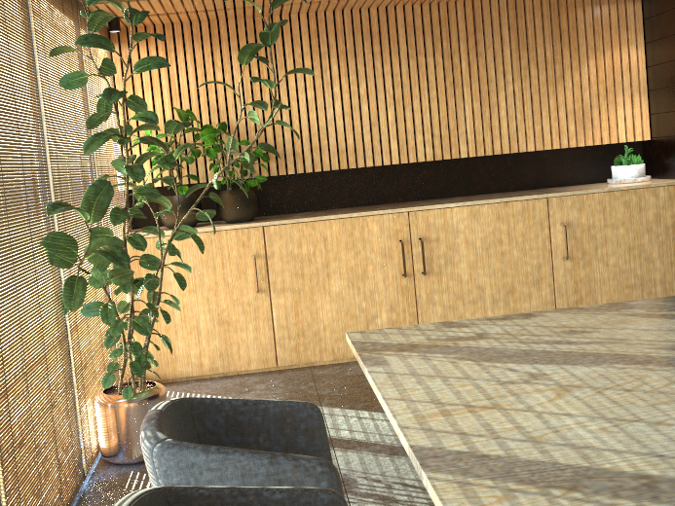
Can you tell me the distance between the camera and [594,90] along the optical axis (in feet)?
26.3

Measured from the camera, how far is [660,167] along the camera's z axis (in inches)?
314

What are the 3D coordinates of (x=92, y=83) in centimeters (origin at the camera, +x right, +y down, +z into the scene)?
(-185, -128, 647)

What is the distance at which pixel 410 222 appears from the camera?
7344 millimetres

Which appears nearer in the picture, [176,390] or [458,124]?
[176,390]

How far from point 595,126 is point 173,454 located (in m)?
6.36

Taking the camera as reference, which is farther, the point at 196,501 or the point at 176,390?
the point at 176,390

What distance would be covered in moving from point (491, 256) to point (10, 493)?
187 inches

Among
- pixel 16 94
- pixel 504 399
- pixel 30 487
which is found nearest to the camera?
pixel 504 399

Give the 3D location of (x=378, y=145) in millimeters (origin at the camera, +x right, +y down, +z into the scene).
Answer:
(373, -984, 7856)

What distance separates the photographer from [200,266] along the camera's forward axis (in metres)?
7.21

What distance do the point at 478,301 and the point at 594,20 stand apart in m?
2.86

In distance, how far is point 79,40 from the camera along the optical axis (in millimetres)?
4405

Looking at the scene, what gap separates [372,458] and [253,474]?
8.07ft

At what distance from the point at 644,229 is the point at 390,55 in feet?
9.07

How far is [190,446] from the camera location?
270 cm

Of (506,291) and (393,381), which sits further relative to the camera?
(506,291)

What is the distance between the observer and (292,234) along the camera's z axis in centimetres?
725

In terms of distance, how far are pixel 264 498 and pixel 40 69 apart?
336 centimetres

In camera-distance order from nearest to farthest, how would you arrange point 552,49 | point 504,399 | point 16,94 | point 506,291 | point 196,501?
point 196,501 < point 504,399 < point 16,94 < point 506,291 < point 552,49

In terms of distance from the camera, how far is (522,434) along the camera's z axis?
246cm

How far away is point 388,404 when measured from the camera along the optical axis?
9.42 feet

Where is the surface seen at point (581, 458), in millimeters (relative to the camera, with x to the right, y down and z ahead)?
(626, 526, 2234)
